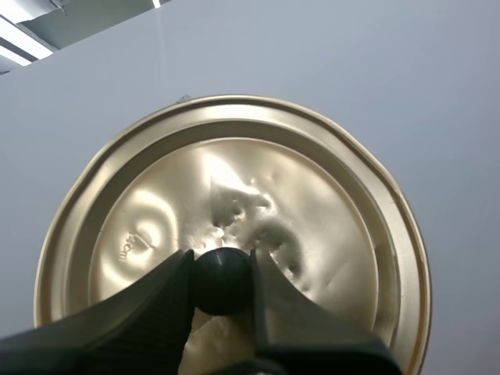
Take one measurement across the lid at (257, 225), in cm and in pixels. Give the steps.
Actual span ≈ 16.4 cm
Edge pixels: (64, 200), (423, 247)
Span in pixels = √((423 − 64)² + (247 − 200)²) = 362 px
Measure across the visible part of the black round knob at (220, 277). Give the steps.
Actual span ≈ 2.4 cm
Edge pixels: (219, 248), (223, 314)
Span in pixels = √((223 − 219)² + (314 − 248)²) = 66 px
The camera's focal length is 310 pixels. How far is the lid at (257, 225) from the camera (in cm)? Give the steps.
Distance = focal length × actual span / span in pixels = 310 × 16.4 / 362 = 14.0 cm
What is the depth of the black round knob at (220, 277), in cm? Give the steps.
Distance = focal length × actual span / span in pixels = 310 × 2.4 / 66 = 11.3 cm
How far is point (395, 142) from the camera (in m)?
0.30
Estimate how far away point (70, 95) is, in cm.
35.0
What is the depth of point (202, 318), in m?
0.13
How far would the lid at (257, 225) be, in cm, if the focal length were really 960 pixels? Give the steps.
Distance = focal length × actual span / span in pixels = 960 × 16.4 / 362 = 43.5 cm
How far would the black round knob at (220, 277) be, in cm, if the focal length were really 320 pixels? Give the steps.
Distance = focal length × actual span / span in pixels = 320 × 2.4 / 66 = 11.6 cm
